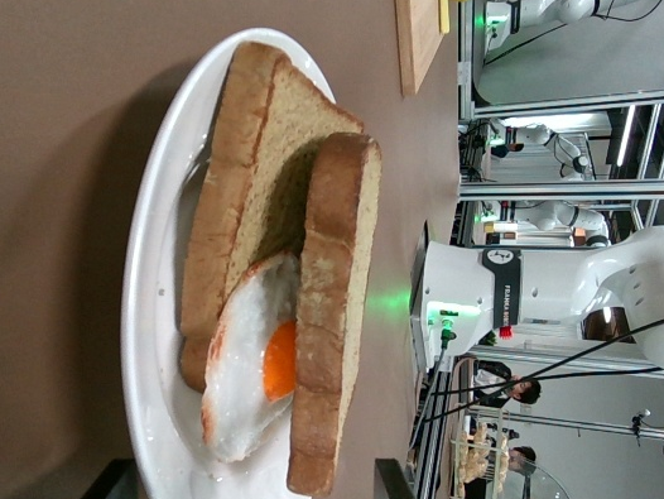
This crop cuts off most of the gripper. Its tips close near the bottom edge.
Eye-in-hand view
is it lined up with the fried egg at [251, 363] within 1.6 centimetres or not no
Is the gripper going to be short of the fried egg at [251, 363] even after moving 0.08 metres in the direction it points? no
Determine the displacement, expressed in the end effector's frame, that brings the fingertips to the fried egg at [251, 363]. left by 0.3 centimetres; up by 3.1 centimetres; forward by 3.2 centimetres
